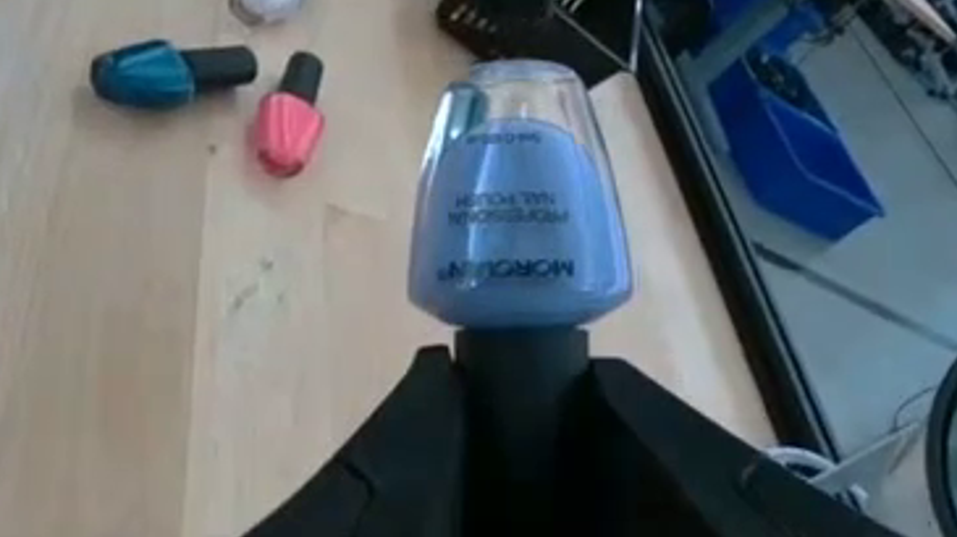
**What's the camera's distance to the dark cap at (221,66), in inches?**
12.2 inches

**What's the camera's distance to the purple bottle, in inches?**
3.7 inches

**From the purple bottle at (517,242), how far is the dark cap at (221,66), in inches?**
9.5 inches

**Could you tell me the width of the purple bottle, in inches?**
0.9 inches

**The purple bottle — real length, in inches?**
1.3 inches

